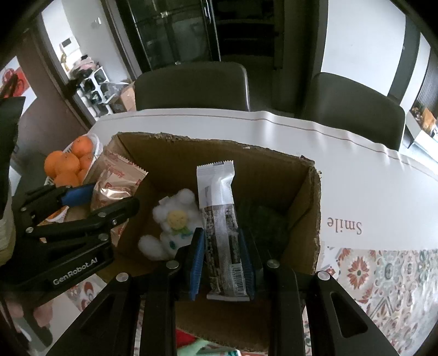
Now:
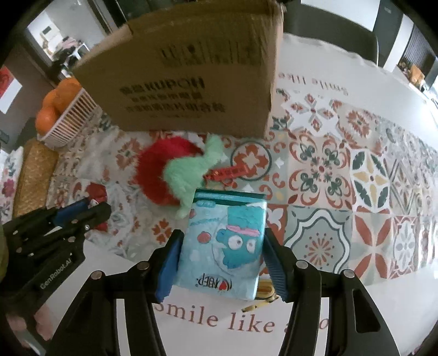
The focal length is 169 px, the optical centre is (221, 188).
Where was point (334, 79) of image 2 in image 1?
[353, 209]
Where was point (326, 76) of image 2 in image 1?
[345, 207]
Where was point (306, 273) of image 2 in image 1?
on the gripper
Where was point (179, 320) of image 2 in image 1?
out of view
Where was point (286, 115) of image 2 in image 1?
hidden
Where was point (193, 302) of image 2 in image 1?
out of view
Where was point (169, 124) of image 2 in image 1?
hidden
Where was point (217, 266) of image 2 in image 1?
out of view
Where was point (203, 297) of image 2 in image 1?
out of view
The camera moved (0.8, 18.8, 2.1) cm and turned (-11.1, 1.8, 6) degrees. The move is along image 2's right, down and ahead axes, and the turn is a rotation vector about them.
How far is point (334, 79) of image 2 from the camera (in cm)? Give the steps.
In image 1: (353, 209)
Lens distortion: too large to triangulate
Depth: about 23.0 cm
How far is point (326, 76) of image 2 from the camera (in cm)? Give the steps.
In image 1: (345, 207)
Lens distortion: too large to triangulate
Depth: about 23.4 cm
